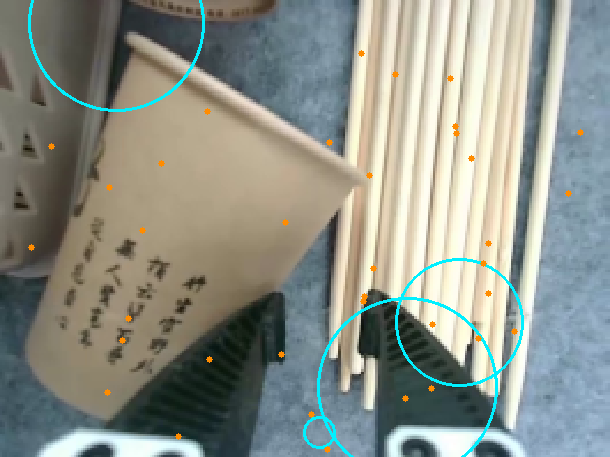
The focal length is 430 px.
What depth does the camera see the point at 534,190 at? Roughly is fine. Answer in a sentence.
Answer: I'd estimate 16 cm.
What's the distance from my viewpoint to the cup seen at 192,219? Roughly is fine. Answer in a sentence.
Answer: It's roughly 10 cm from the lens.
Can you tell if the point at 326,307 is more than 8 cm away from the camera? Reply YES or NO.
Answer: YES
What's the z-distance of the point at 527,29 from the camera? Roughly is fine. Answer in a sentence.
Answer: The camera is 16 cm from the point at 527,29.
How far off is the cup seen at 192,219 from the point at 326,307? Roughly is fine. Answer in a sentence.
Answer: It's about 8 cm.
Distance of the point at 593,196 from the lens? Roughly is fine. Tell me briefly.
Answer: 17 cm or so.
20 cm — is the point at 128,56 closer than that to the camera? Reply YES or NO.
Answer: YES
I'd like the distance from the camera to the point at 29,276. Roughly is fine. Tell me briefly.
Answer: 15 cm.
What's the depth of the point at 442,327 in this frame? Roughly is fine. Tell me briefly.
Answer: About 16 cm from the camera.
